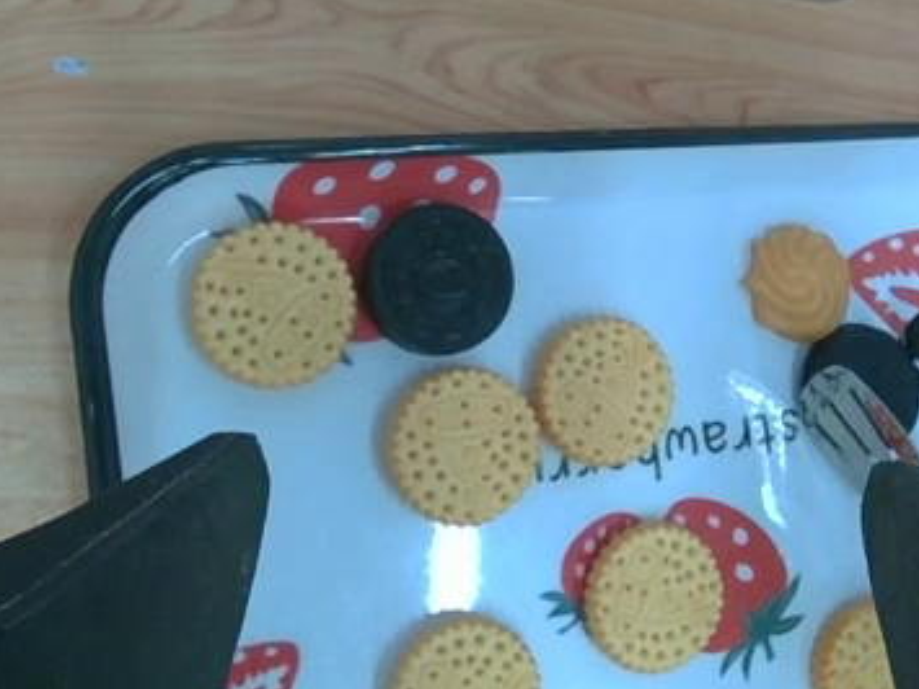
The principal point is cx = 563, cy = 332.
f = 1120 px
(1) What is the position of the golden cookie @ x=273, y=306 in cm, measured from the camera along the axes x right, y down, z forward?
Solution: (-8.3, -0.7, 32.0)
